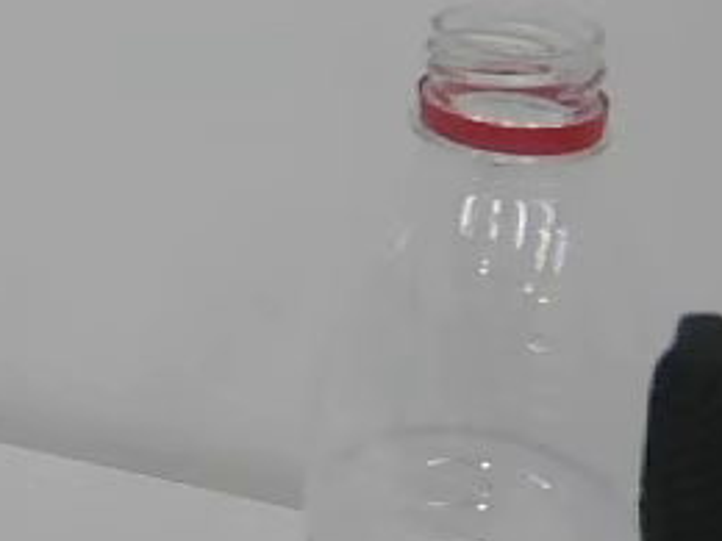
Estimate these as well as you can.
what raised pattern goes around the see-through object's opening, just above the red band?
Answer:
spiral screw threads
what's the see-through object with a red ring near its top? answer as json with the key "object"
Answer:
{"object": "bottle"}
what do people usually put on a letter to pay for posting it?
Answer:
a postage stamp
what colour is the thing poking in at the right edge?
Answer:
it's black.
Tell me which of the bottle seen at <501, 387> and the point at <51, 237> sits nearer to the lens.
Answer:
the bottle seen at <501, 387>
